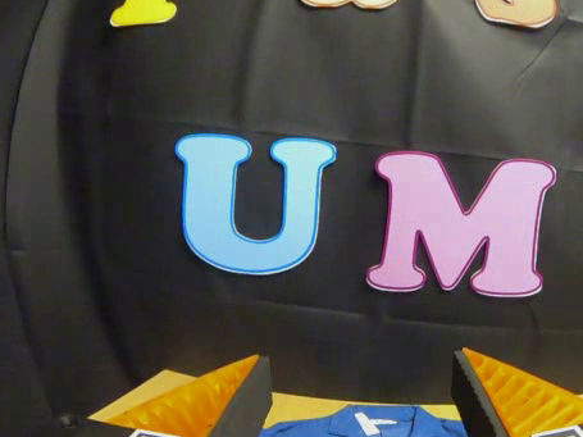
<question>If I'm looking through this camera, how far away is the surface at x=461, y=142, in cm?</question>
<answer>roughly 72.2 centimetres</answer>
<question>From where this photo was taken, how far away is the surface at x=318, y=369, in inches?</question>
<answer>roughly 33.0 inches</answer>
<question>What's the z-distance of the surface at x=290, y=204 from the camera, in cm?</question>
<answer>roughly 80.7 centimetres</answer>
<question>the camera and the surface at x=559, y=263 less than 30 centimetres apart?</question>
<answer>no</answer>
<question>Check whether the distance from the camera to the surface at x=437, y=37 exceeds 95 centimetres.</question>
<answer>no</answer>
